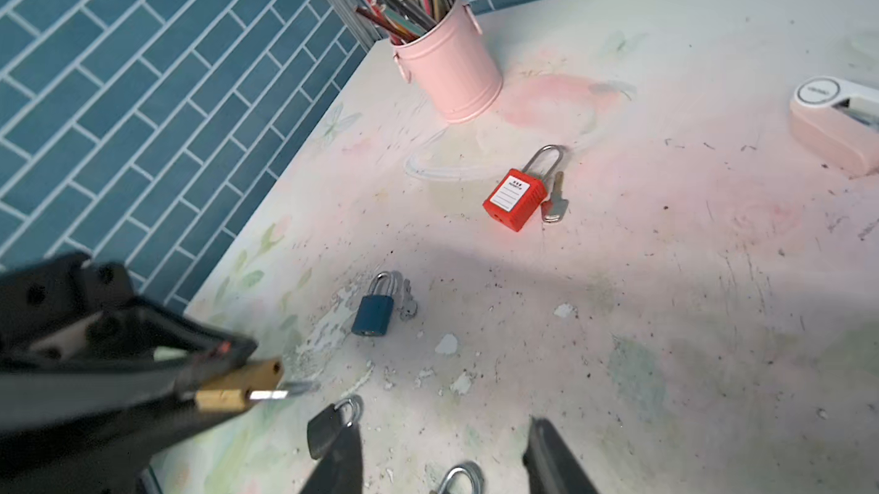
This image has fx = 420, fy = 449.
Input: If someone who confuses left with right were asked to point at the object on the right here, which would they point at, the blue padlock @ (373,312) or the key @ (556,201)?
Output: the blue padlock
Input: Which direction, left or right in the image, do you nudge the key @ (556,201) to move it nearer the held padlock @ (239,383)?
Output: left
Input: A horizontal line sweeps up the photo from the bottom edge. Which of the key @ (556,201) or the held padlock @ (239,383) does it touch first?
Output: the held padlock
